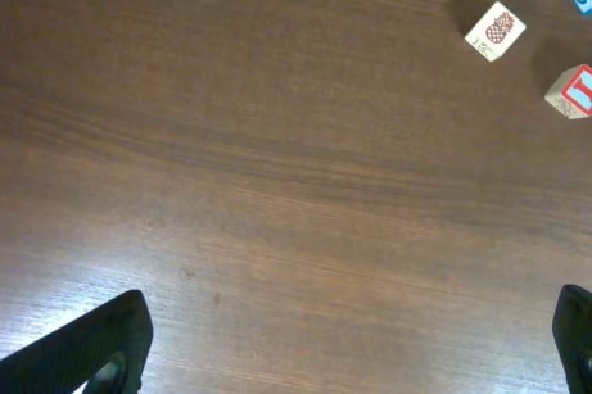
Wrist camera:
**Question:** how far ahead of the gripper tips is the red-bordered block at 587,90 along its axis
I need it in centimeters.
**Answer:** About 24.0 cm

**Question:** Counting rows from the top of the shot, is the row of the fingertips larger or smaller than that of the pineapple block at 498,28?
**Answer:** Larger

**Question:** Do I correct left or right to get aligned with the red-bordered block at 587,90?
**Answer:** Right

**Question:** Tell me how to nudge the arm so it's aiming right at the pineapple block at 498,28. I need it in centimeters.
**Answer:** Right by 11.0 cm; up by 2.5 cm

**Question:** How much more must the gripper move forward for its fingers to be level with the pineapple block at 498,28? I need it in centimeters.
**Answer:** About 26.1 cm

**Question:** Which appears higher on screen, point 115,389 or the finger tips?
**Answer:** The finger tips

